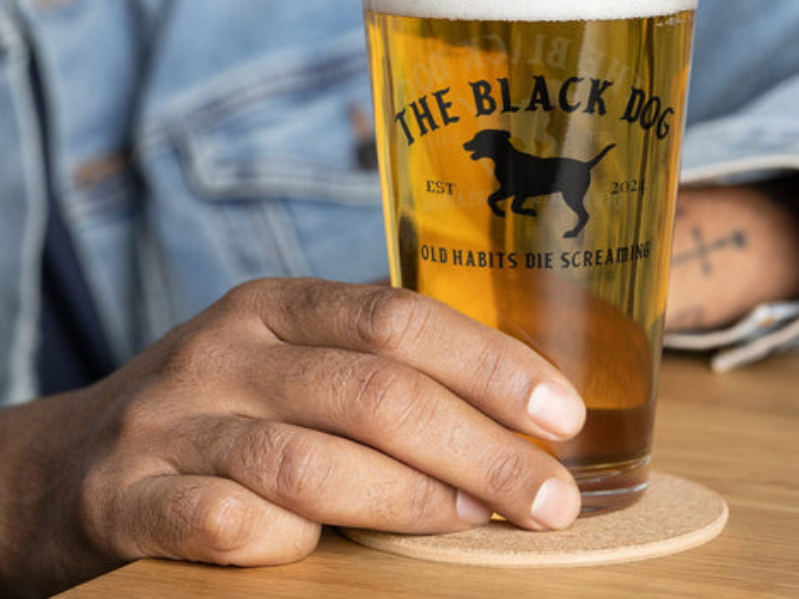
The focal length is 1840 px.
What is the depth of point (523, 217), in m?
0.454
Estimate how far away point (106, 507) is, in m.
0.463
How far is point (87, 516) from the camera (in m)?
0.466
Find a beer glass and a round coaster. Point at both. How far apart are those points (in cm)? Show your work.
Beer glass: at (540, 140), depth: about 45.1 cm
Round coaster: at (584, 538), depth: about 45.4 cm
Offset across the image: about 9.9 cm
Depth offset = 45.4 - 45.1 = 0.3 cm
Straight-line distance = sqrt(offset across the image^2 + depth offset^2) = sqrt(9.9^2 + 0.3^2) = 9.9 cm
